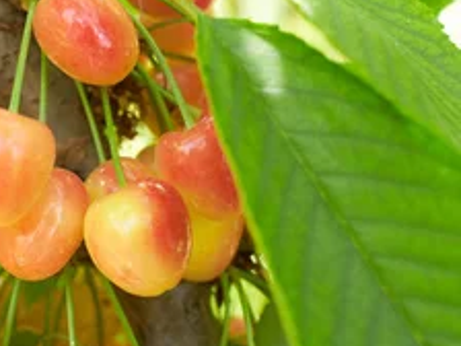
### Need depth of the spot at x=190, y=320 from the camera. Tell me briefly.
Looks like 47 cm.

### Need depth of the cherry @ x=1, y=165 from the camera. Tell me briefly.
Looks like 39 cm.

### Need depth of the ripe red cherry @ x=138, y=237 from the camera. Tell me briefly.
Looks like 39 cm.

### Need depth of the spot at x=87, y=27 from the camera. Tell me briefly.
Looks like 41 cm.

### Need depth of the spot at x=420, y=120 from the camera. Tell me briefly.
Looks like 33 cm.

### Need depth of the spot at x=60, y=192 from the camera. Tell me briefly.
Looks like 41 cm.

